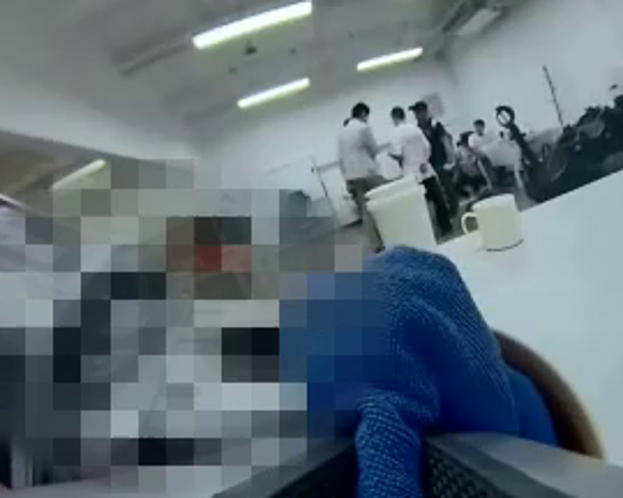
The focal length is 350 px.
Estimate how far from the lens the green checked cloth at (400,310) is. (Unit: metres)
I don't see any green checked cloth in this image.
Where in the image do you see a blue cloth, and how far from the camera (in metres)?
(404,349), 0.10 metres
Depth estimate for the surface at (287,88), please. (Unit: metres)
around 5.50 metres
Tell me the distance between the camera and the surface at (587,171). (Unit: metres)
around 2.01 metres
